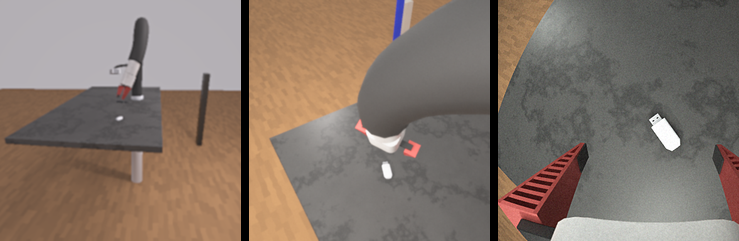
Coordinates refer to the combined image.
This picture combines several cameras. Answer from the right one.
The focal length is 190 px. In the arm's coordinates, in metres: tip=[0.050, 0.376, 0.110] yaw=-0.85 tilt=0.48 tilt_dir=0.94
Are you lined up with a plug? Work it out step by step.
Plug: pixel (665, 132)
Going straight down, the gripper lands at: (660, 138)
Error right in the image ~ 0.006 m
Error up in the image ~ 0.007 m
Image right, in the arm's axes = (cos(yaw), sin(yaw)) = (cos(-0.85), sin(-0.85)) = (0.660, -0.751)
Image up, in the arm's axes = (-sin(yaw), cos(yaw)) = (0.751, 0.660)
Move = error right * image right + error up * image up = 0.006 * (0.660, -0.751) + 0.007 * (0.751, 0.660) = (0.009, 0.000) m
Target = tip + move = (0.050, 0.376) + (0.009, 0.000) = (0.059, 0.376) m
Distance to move = sqrt(0.009**2 + 0.000**2) = 0.009 m
Lined up (within 0.02 m)? 0.009 < 0.02, so yes
